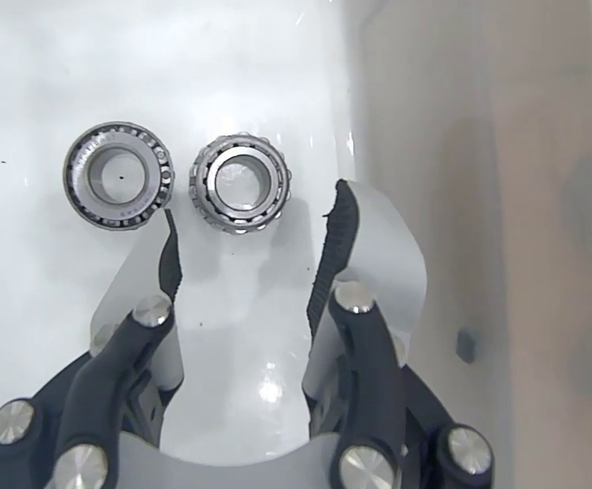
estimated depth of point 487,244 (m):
0.099
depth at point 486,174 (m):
0.094
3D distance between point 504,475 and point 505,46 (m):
0.105
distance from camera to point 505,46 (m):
0.082
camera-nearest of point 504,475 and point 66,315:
point 504,475
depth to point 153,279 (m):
0.094
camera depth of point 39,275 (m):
0.135
